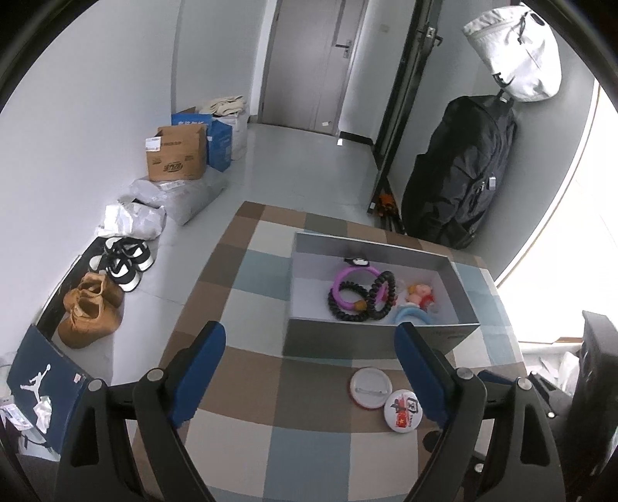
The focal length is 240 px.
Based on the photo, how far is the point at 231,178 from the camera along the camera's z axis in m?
1.23

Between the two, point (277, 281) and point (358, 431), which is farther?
point (277, 281)

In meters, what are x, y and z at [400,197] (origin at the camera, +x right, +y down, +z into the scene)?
(0.480, -0.341, 1.145)

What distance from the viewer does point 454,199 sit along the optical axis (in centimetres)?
45.9

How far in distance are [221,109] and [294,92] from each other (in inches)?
48.67

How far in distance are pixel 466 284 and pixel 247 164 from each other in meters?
1.42

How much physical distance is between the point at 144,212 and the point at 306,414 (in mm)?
967

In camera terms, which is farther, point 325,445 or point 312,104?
point 312,104

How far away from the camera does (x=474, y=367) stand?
0.683 ft

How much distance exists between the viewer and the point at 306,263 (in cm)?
24.7

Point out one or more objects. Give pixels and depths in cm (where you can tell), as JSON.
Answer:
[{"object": "purple ring", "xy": [355, 285]}, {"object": "navy shoebox", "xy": [46, 386]}, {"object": "checked counter", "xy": [247, 278], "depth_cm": 24.9}]

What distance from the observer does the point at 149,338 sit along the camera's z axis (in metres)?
0.55

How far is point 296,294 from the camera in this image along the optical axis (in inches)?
9.60

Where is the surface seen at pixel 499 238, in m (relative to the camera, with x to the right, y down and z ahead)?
(0.443, -0.058, 0.420)

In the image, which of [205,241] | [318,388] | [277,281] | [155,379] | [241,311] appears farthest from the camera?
[205,241]

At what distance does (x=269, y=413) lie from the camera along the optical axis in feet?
0.52

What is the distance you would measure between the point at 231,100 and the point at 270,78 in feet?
3.80

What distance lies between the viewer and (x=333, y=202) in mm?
1225
